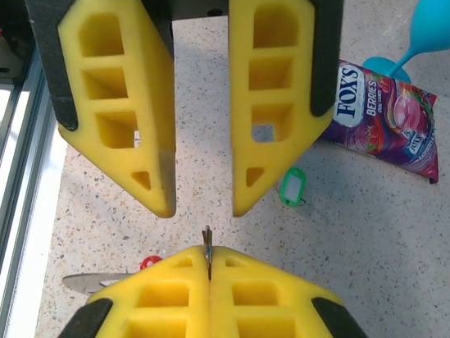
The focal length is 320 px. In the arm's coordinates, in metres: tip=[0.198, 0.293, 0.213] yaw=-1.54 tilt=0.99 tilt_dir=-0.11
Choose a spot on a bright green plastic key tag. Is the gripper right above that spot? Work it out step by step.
Bright green plastic key tag: pixel (293, 188)
Going straight down, the gripper lands at: (159, 305)
Error right in the image ≈ 0.130 m
Error up in the image ≈ 0.110 m
Image right, in the arm's axes = (cos(yaw), sin(yaw)) = (cos(-1.54), sin(-1.54)) = (0.031, -1.000)
Image up, in the arm's axes = (-sin(yaw), cos(yaw)) = (1.000, 0.031)
Move = error right × image right + error up × image up = 0.130 × (0.031, -1.000) + 0.110 × (1.000, 0.031) = (0.114, -0.127) m
Goal = tip + move = (0.198, 0.293) + (0.114, -0.127) = (0.312, 0.166) m
Length of the move = √(0.114² + (-0.127)²) = 0.171 m
Lined up (within 0.02 m)? 0.171 ≥ 0.02, so no
